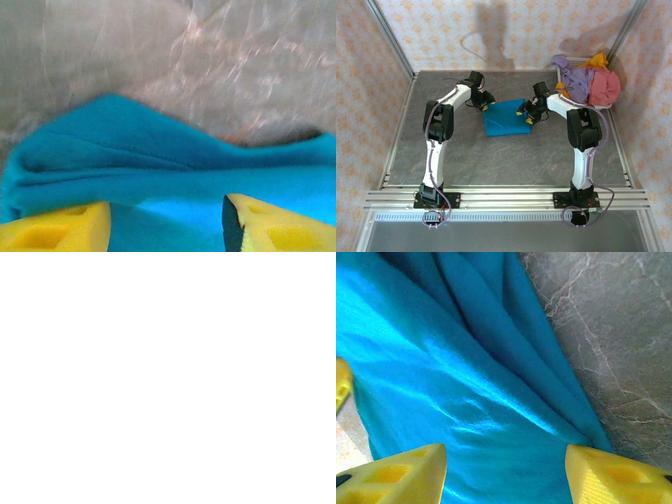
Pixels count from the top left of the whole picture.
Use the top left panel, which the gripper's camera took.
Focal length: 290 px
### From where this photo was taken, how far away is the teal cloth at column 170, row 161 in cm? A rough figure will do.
Roughly 11 cm

